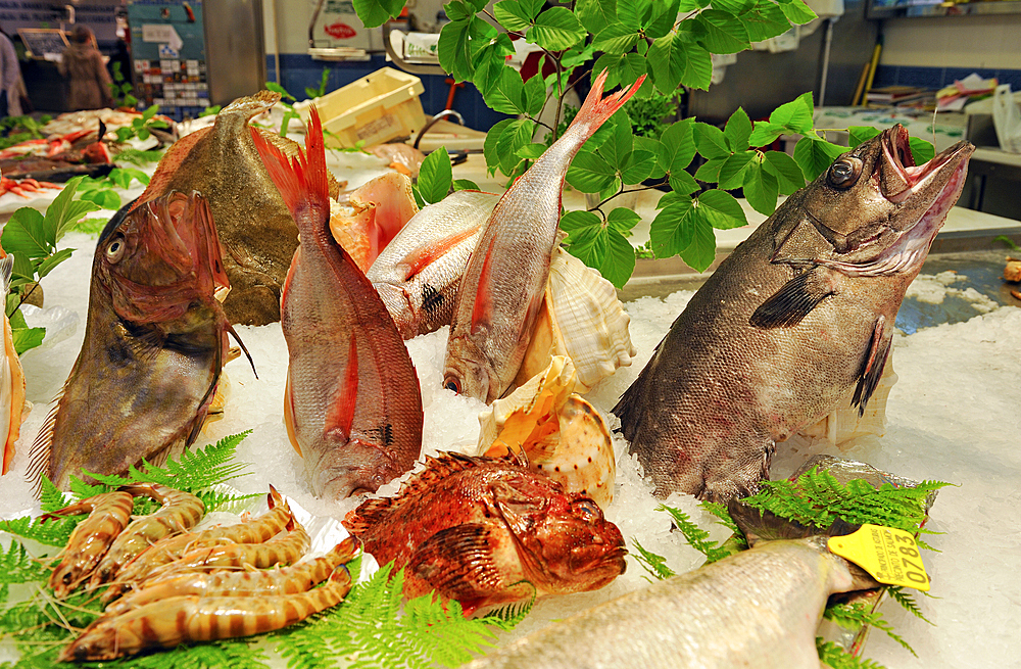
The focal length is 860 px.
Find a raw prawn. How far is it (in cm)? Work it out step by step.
Position in the image: (199, 620)
Edge pixels: (64, 649), (350, 587)
Span in the image = √((350 − 64)² + (649 − 587)²) = 293 px
True span ≈ 16.2 cm
Depth = focal length × true span / span in the image = 860 × 16.2 / 293 = 47.5 cm
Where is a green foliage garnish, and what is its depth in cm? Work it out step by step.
Position in the image: (845, 502)
Edge pixels: (745, 499), (925, 508)
Span in the image = √((925 − 745)² + (508 − 499)²) = 180 px
True span ≈ 13.0 cm
Depth = focal length × true span / span in the image = 860 × 13.0 / 180 = 62.1 cm
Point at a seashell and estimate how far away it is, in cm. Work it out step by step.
Position in the image: (553, 433)
Edge pixels: (506, 396), (613, 482)
Span in the image = √((613 − 506)² + (482 − 396)²) = 137 px
True span ≈ 10.4 cm
Depth = focal length × true span / span in the image = 860 × 10.4 / 137 = 65.3 cm
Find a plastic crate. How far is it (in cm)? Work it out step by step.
Position in the image: (370, 109)
Edge pixels: (302, 120), (424, 90)
Span in the image = √((424 − 302)² + (120 − 90)²) = 126 px
True span ≈ 31.5 cm
Depth = focal length × true span / span in the image = 860 × 31.5 / 126 = 215.0 cm
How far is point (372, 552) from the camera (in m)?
0.59
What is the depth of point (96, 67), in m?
2.85
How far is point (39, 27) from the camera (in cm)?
266.7
